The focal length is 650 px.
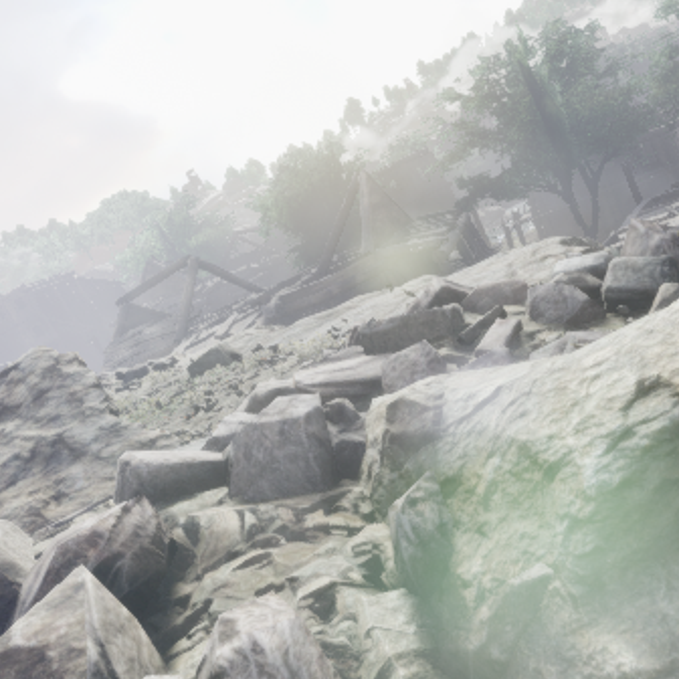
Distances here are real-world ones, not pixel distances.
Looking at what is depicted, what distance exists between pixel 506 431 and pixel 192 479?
1845 mm

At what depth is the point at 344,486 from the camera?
310 centimetres

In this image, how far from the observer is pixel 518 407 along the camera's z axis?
2055 mm

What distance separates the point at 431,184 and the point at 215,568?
46648 millimetres

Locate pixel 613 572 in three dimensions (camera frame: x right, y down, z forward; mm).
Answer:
(687, 582, 1545)

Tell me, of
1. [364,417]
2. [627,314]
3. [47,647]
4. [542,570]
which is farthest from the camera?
[627,314]

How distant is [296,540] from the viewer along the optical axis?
104 inches

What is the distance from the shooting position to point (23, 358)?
6378 millimetres

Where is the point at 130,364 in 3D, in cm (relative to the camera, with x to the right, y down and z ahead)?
(-873, 105, 2959)

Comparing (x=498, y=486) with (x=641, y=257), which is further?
(x=641, y=257)

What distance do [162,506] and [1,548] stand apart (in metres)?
0.64

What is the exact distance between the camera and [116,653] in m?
1.94

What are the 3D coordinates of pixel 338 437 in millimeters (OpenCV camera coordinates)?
(17, 491, 3307)

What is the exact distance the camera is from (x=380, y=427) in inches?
116

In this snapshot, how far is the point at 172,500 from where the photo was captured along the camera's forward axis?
128 inches

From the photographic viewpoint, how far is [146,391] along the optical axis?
12.2 meters

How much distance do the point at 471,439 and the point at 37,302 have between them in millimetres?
69681

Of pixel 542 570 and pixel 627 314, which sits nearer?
pixel 542 570

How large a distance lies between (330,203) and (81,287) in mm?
34198

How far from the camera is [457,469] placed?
2252 millimetres

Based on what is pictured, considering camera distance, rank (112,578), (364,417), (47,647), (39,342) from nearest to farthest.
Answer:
(47,647) < (112,578) < (364,417) < (39,342)

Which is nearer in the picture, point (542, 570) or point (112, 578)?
point (542, 570)

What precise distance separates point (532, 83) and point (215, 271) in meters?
18.6
